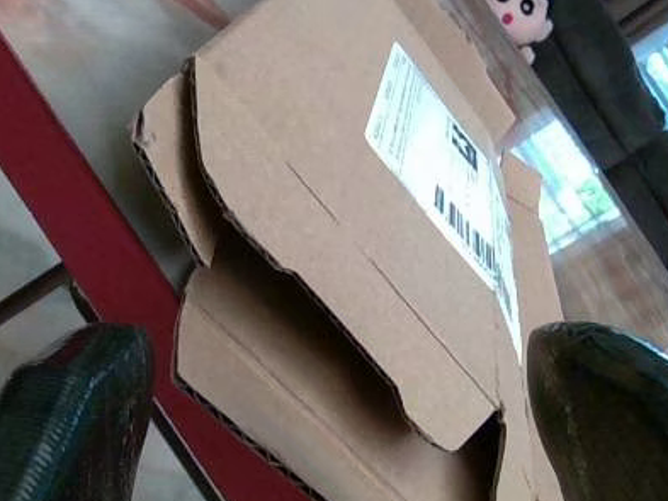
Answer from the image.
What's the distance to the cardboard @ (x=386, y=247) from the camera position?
approx. 16.1 cm
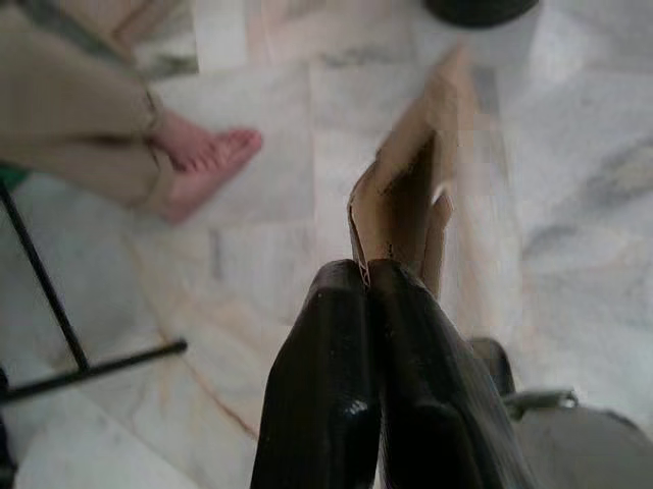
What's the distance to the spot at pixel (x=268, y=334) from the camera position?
approx. 75.4 cm
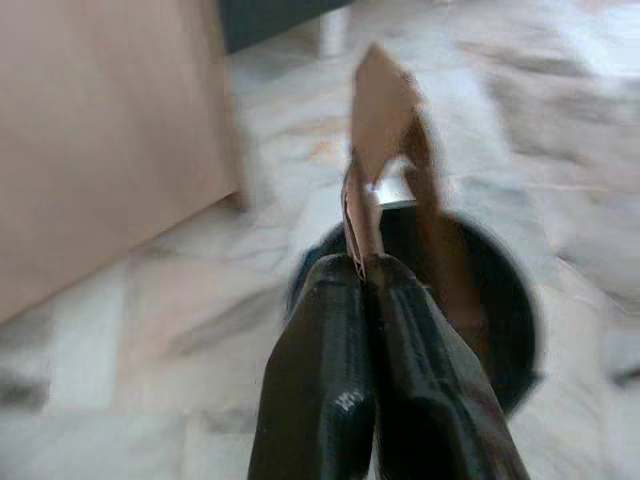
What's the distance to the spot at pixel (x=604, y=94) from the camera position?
approx. 101.3 cm
